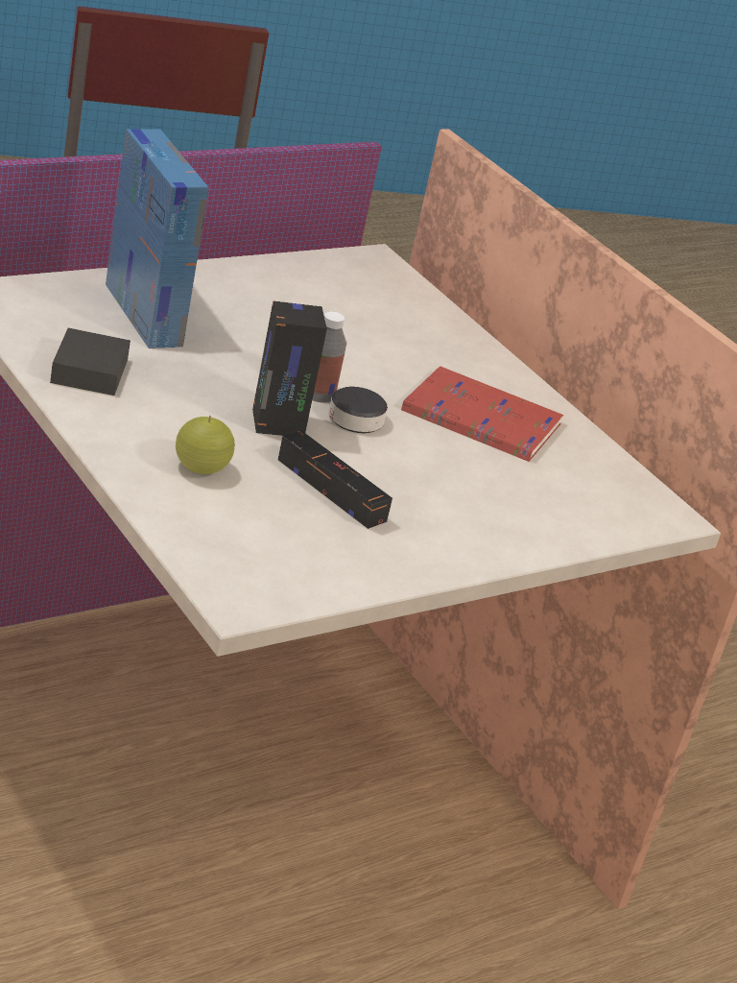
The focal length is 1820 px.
### Guess the length of the box at (289,368). Measure in m. Digits only.
0.2

### depth of the book
Measure in m. Digits only.
2.8

### how wide is the box at (289,368), more than 0.05 m?
Yes.

